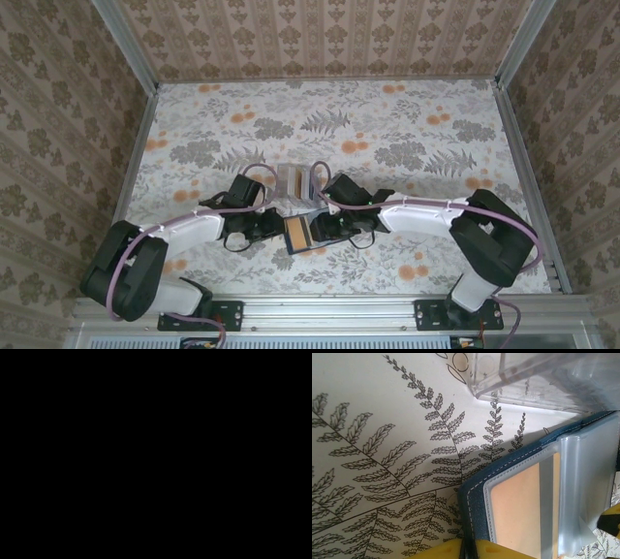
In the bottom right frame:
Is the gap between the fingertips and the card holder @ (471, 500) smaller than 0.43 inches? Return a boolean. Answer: False
